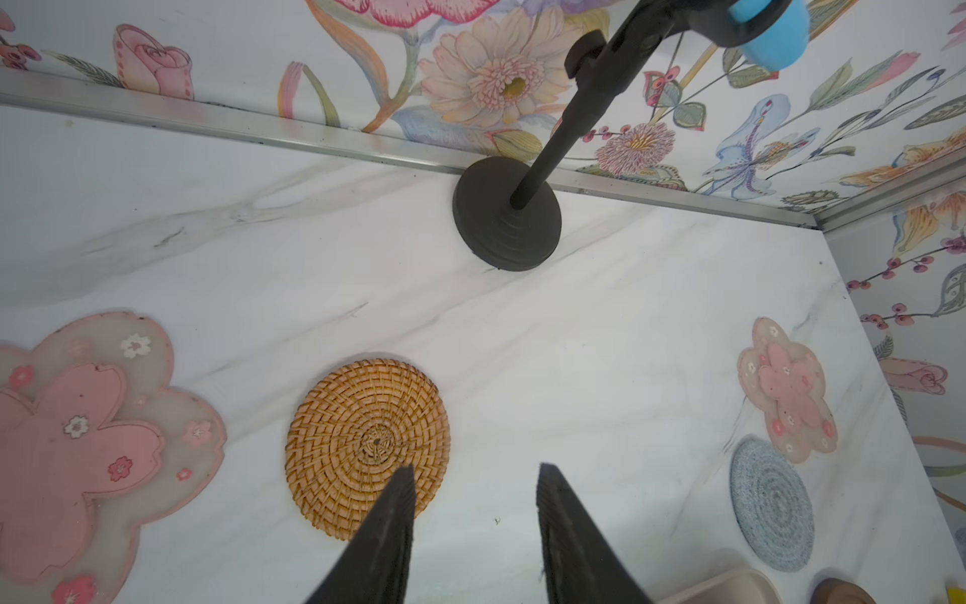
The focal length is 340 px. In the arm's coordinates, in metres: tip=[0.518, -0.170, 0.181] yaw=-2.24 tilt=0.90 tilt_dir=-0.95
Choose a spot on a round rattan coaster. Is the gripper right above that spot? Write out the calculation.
Round rattan coaster: at (370, 424)
Spot straight below the gripper: (394, 460)
Error right in the image ≈ -0.019 m
Error up in the image ≈ 0.022 m
Image right, in the arm's axes = (cos(yaw), sin(yaw)) = (cos(-2.24), sin(-2.24)) = (-0.620, -0.784)
Image up, in the arm's axes = (-sin(yaw), cos(yaw)) = (0.784, -0.620)
Move = error right * image right + error up * image up = -0.019 * (-0.620, -0.784) + 0.022 * (0.784, -0.620) = (0.029, 0.001) m
New position = tip + move = (0.518, -0.170) + (0.029, 0.001) = (0.547, -0.169) m
Length of the move = sqrt(0.029^2 + 0.001^2) = 0.029 m
Lined up (within 0.02 m)? 0.029 >= 0.02, so no
